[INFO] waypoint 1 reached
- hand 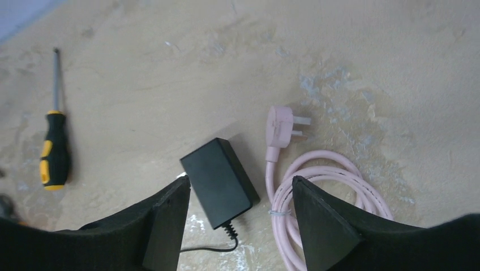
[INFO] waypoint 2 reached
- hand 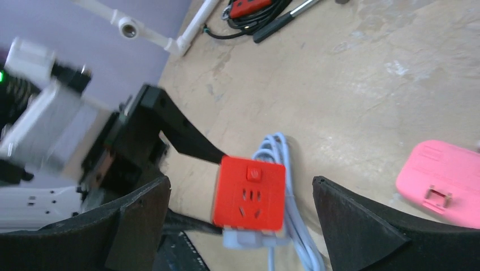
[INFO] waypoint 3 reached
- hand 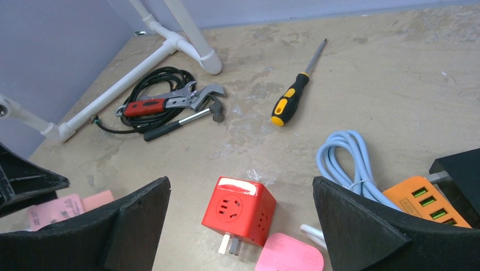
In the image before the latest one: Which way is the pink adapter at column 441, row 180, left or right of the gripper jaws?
Right.
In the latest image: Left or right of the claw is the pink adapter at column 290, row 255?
Right.
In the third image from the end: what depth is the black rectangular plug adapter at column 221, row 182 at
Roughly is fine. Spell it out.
Eight inches.
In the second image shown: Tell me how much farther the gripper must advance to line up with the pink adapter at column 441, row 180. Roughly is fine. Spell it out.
One inch.
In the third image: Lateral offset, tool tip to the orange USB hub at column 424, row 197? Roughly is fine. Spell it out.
Right by six inches.
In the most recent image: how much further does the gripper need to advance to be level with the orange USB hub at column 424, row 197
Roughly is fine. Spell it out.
One inch.
